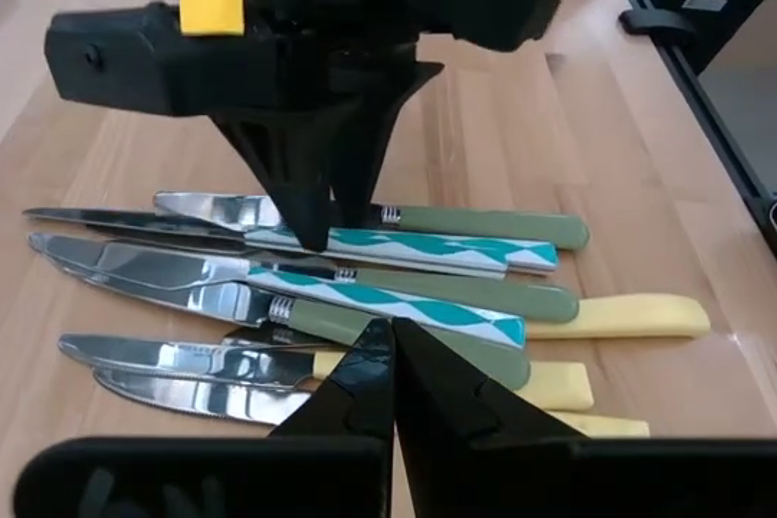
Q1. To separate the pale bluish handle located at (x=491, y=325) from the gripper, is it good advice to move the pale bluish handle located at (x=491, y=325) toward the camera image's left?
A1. no

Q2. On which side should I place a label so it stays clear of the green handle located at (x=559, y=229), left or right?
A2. left

